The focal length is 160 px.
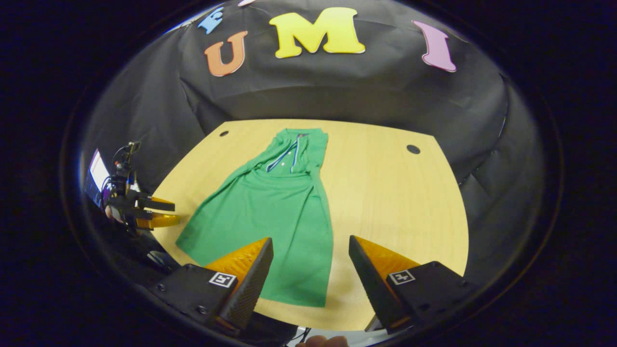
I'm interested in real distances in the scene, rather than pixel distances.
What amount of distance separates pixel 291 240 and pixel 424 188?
35.8 cm

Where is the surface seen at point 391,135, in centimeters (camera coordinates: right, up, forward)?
(31.9, 18.9, 52.1)

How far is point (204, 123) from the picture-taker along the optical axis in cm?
81.7

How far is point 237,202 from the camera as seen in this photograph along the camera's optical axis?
357mm

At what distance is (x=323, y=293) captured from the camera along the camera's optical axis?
196 millimetres

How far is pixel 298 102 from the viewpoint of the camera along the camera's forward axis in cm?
60.5

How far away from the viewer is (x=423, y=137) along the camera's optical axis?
49.7cm

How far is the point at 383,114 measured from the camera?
53.5 centimetres

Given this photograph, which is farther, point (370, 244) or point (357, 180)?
point (357, 180)

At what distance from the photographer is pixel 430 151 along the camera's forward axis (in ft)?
1.412

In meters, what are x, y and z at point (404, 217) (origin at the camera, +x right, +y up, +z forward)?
(0.207, -0.098, 0.284)

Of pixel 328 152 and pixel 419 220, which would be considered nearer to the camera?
pixel 419 220

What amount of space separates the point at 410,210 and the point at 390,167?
15.5 cm

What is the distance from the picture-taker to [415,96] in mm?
406

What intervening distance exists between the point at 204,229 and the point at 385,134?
2.261 feet

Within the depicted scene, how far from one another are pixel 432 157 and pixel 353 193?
351 millimetres

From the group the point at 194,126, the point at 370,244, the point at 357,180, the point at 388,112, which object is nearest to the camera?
the point at 370,244

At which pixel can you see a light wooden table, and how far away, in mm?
[400, 202], 311 mm
